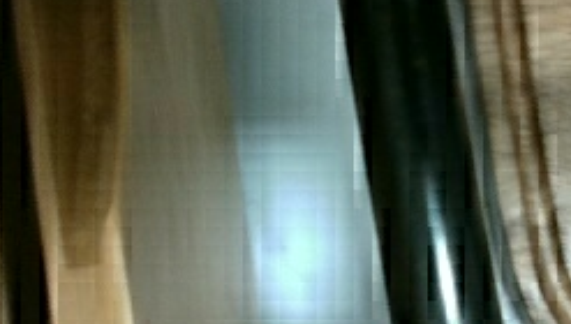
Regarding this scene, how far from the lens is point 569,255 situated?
19.7cm

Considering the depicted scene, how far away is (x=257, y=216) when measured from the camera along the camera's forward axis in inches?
8.74

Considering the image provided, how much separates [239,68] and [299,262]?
6.3 cm

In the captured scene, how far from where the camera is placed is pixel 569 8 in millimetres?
200

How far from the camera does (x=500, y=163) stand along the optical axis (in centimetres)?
20.2

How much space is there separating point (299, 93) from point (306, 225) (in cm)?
4.1

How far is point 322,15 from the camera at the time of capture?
0.726ft

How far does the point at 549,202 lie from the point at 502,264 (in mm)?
23

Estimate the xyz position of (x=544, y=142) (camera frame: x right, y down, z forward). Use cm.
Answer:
(7.4, -0.6, 20.0)

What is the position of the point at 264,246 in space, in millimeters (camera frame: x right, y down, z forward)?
(-6, 26, 222)

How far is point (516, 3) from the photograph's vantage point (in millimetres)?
203

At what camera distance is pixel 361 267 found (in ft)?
0.717

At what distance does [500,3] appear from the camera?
0.204m

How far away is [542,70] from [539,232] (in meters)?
0.047

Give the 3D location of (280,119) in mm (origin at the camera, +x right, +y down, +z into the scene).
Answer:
(-1, -13, 222)

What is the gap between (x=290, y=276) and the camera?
0.724ft
